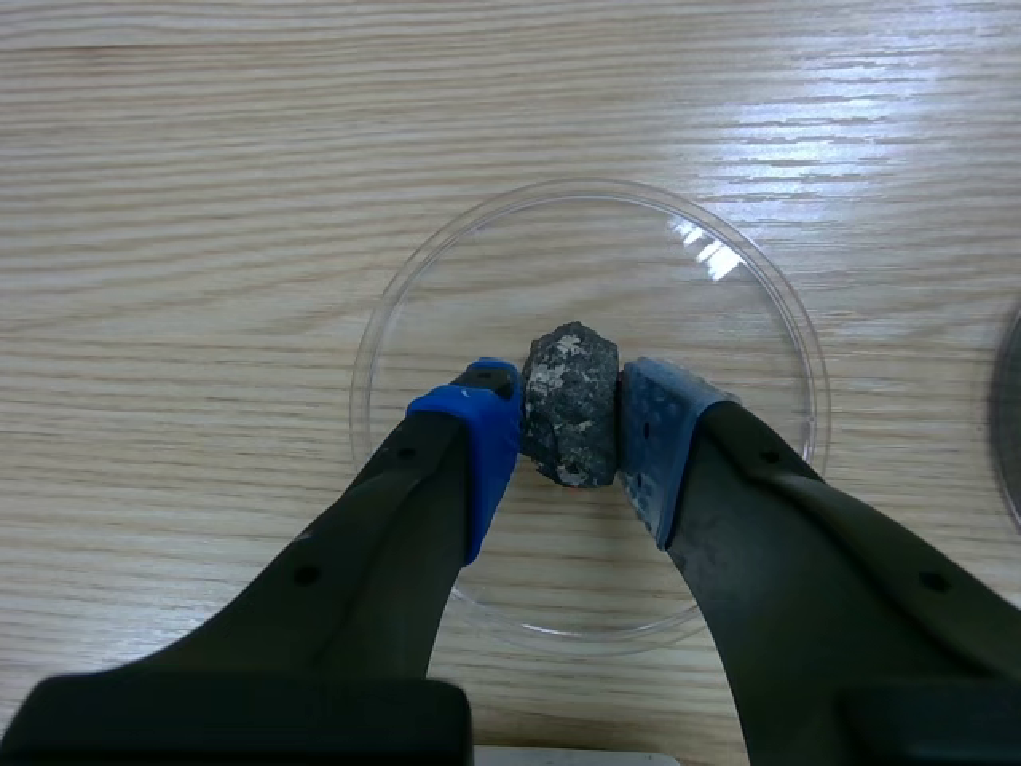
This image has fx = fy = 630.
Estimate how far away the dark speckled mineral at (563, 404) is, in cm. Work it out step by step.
Physical span ≈ 1.9 cm
Edges: (526, 404), (615, 405)
Span in pixels = √((615 - 526)² + (405 - 404)²) = 89 px
Distance from the camera = focal length × physical span / span in pixels = 630 × 1.9 / 89 = 13.4 cm
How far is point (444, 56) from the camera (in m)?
0.13
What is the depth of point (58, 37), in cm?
14.3
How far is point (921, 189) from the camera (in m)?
0.12
